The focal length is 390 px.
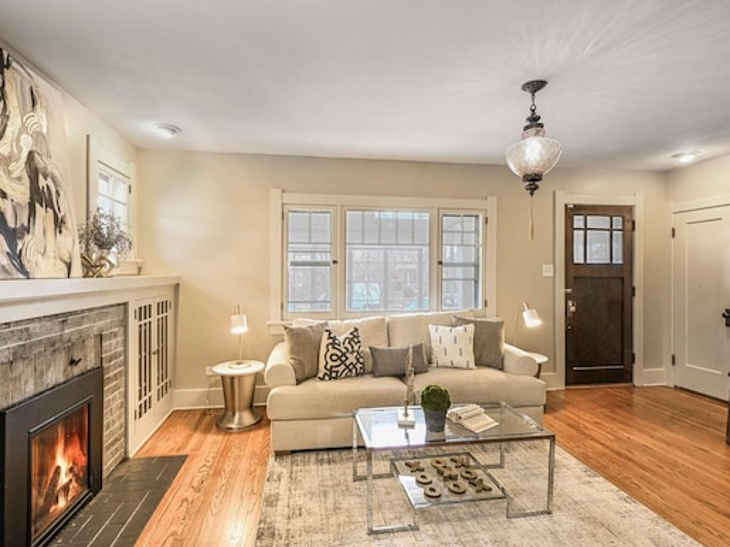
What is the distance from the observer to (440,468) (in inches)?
93.1

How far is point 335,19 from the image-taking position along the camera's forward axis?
5.90ft

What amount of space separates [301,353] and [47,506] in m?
1.74

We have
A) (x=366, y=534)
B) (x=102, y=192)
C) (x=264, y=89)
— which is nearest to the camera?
(x=366, y=534)

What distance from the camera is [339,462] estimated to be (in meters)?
2.71

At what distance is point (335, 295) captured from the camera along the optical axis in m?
3.98

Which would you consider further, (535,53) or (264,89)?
(264,89)

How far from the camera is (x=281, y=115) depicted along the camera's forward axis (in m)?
2.92

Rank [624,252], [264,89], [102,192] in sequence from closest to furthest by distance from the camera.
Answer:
[264,89] → [102,192] → [624,252]

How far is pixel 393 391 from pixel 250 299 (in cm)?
176

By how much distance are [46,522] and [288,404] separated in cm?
142

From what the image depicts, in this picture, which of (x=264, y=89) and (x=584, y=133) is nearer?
(x=264, y=89)

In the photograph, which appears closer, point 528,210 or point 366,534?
point 366,534

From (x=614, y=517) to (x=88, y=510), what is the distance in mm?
2884

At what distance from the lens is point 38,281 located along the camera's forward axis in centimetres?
169

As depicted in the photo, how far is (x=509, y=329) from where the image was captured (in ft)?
14.2

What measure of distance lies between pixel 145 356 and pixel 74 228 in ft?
3.89

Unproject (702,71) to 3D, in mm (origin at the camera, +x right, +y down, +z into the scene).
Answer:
(1947, -1168, 2348)

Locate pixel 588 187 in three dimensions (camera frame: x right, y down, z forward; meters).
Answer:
(2.52, -0.97, 4.51)

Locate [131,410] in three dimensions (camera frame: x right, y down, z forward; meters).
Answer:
(-1.72, 1.00, 2.78)

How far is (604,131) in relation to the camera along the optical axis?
10.9ft

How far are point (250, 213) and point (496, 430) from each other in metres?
2.91

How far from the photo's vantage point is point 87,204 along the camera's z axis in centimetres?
276
